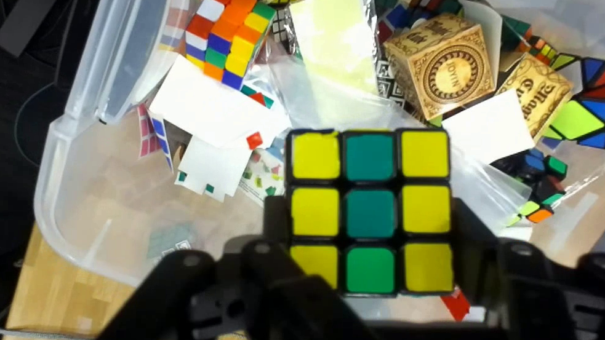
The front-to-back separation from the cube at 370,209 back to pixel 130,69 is 112 mm.
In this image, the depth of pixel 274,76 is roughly 425 mm.
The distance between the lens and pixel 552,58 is 417 mm.
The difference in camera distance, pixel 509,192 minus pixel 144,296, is 300 mm.
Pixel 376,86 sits 407 mm from the camera.
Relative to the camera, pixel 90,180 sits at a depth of 301 mm.
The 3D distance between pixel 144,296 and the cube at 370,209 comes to 76 mm.
